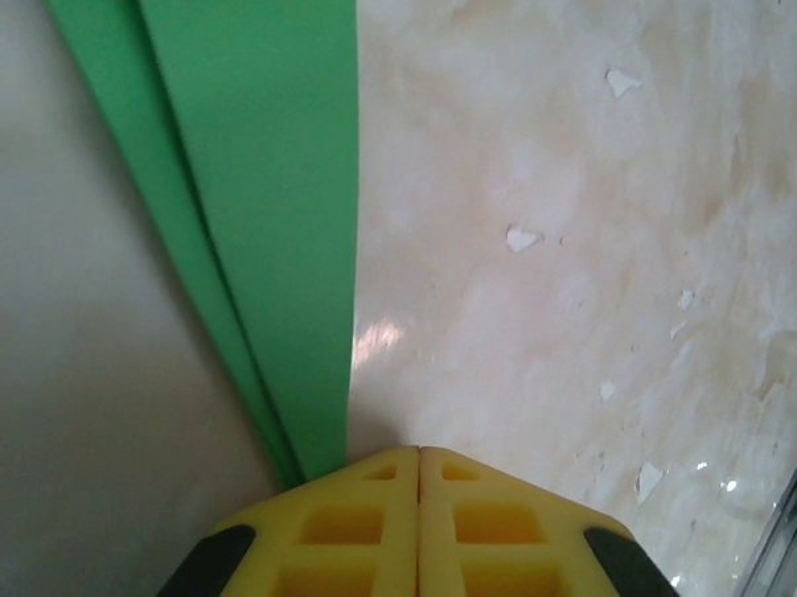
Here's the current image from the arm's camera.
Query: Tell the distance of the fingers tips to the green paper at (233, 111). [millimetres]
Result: 67
